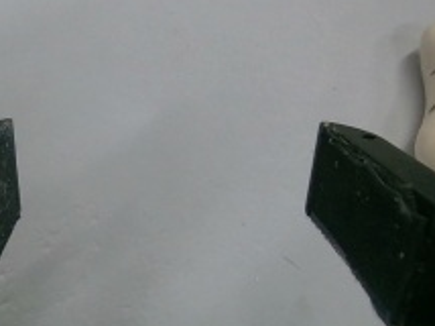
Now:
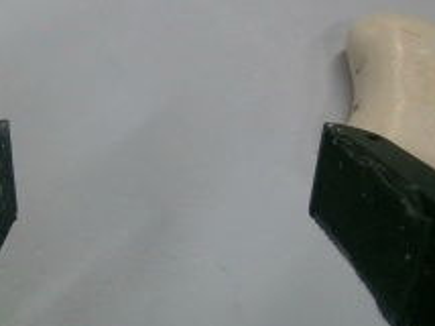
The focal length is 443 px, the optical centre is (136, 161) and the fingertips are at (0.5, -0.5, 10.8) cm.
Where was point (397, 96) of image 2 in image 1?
out of view
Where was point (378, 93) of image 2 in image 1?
out of view
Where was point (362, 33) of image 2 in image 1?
out of view
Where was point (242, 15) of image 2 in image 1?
[311, 4]
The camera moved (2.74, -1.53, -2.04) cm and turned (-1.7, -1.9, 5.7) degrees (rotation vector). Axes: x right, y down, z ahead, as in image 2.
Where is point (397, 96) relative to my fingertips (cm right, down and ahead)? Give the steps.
Match in image 1: out of view, so can't triangulate
Depth by eye ≈ 18.6 cm
Right of the camera = (x - centre x) × depth / focal length = (397 - 136) × 18.6 / 443 = 11.0 cm
Down from the camera = (y - centre y) × depth / focal length = (96 - 161) × 18.6 / 443 = -2.7 cm
From the fingertips = (right, down, depth) - fingertips = (11.0, -2.7, 18.6) - (0.5, -0.5, 10.8) = (10.5, -2.2, 7.8) cm
Between the fingers? no
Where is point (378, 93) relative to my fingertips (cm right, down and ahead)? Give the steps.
Match in image 1: out of view, so can't triangulate
Depth by eye ≈ 19.0 cm
Right of the camera = (x - centre x) × depth / focal length = (378 - 136) × 19.0 / 443 = 10.4 cm
Down from the camera = (y - centre y) × depth / focal length = (93 - 161) × 19.0 / 443 = -2.9 cm
From the fingertips = (right, down, depth) - fingertips = (10.4, -2.9, 19.0) - (0.5, -0.5, 10.8) = (9.9, -2.4, 8.2) cm
Between the fingers? no
